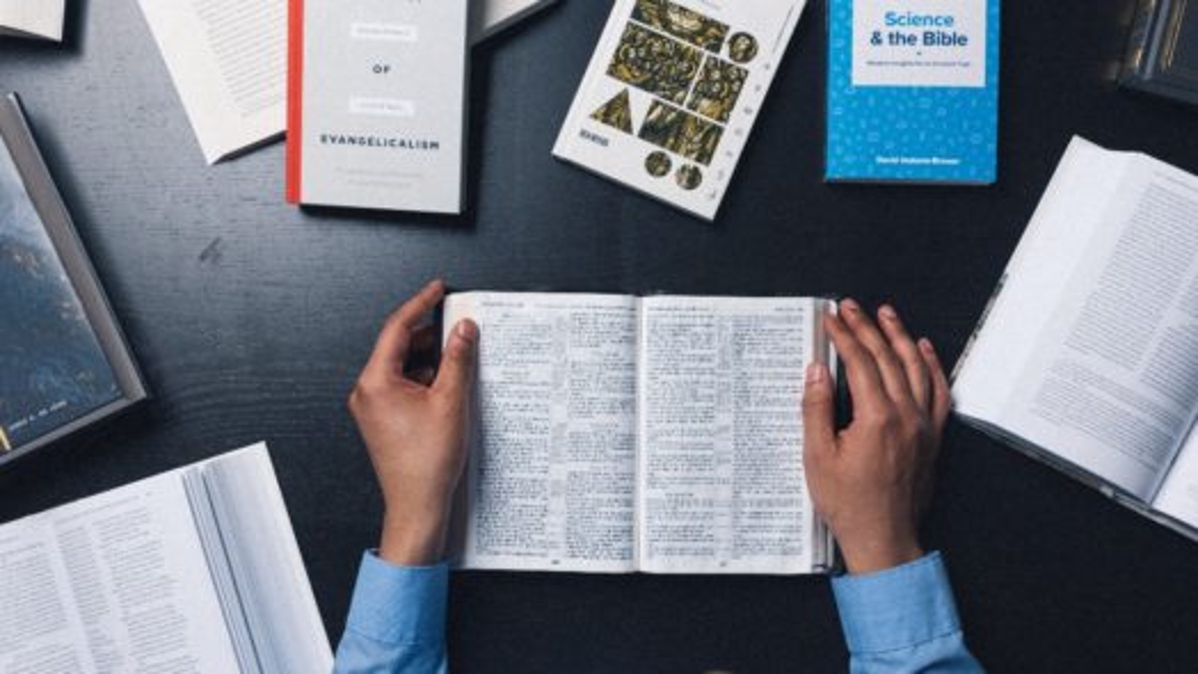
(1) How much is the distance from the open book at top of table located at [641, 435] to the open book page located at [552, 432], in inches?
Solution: 2.7 inches
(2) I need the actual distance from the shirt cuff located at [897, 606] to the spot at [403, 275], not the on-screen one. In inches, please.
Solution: 17.7 inches
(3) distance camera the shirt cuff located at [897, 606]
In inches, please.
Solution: 39.4 inches
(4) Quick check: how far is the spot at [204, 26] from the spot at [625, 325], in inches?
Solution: 15.5 inches
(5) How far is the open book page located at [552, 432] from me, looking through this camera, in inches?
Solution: 40.7 inches
